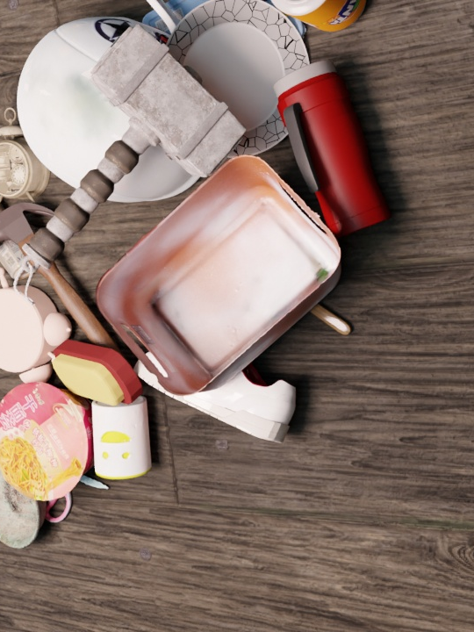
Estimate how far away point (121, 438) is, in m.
1.135
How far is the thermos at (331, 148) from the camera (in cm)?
95.5
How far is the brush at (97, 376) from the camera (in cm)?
115.5
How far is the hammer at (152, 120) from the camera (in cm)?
92.6
